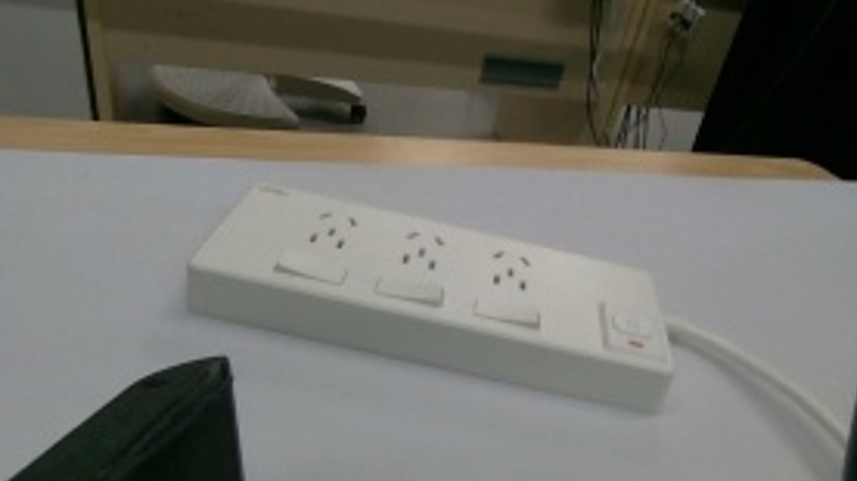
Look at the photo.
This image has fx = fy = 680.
Query: How far does the camera sit from the white power strip seen at (333, 271)?
Result: Around 294 millimeters.
Query: Tell me how long the white power strip seen at (333, 271) is, end to end.
Result: around 212 millimeters
